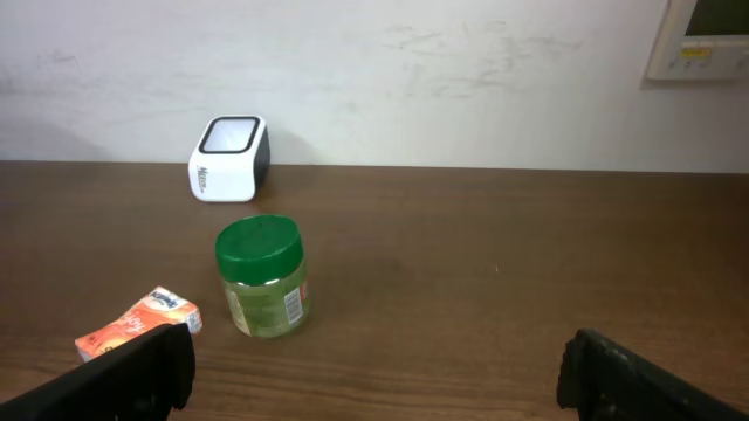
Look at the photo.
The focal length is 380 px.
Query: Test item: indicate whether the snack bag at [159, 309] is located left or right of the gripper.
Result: left
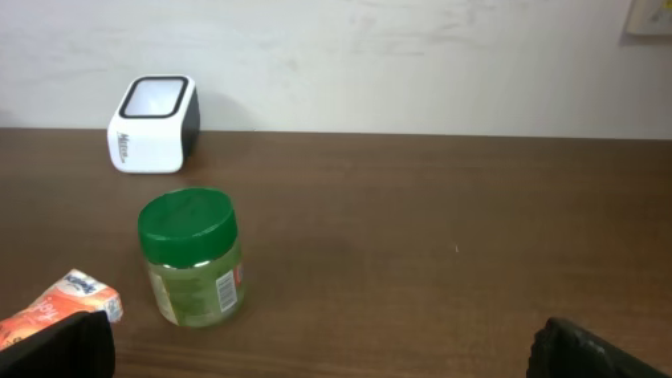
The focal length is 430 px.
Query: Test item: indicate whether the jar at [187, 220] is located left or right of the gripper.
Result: left
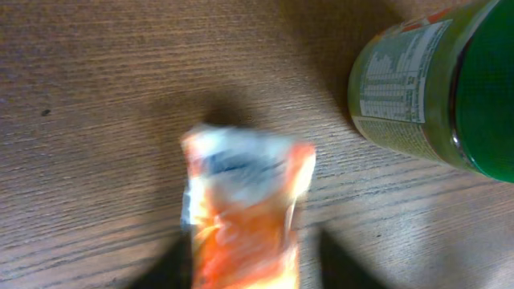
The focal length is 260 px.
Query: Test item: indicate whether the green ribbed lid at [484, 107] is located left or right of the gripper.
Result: right
